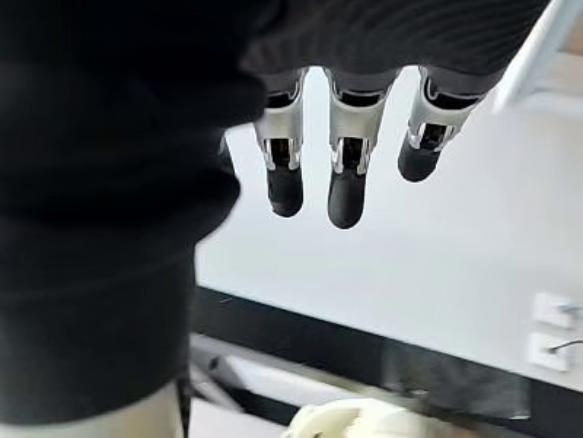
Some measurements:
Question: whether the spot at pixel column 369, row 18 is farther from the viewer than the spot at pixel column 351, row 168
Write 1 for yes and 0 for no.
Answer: 0

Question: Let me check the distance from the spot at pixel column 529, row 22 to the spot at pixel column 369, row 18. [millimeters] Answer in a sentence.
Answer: The spot at pixel column 529, row 22 and the spot at pixel column 369, row 18 sit about 29 millimetres from each other.

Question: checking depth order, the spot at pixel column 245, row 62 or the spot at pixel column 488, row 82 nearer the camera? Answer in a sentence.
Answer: Looking at the spot at pixel column 245, row 62 and the spot at pixel column 488, row 82, what sits nearer the lens is the spot at pixel column 245, row 62.

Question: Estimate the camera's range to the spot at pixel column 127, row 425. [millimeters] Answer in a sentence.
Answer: Looking through the camera, the spot at pixel column 127, row 425 is about 64 millimetres away.

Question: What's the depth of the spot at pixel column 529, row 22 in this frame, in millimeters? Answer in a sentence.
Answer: The camera depth at the spot at pixel column 529, row 22 is 74 millimetres.

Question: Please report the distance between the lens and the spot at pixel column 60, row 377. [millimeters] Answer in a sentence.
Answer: From the lens, the spot at pixel column 60, row 377 is about 56 millimetres away.

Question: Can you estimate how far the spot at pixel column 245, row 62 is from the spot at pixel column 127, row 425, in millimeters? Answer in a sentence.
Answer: Taking depth into account, the spot at pixel column 127, row 425 and the spot at pixel column 245, row 62 are 55 millimetres apart.

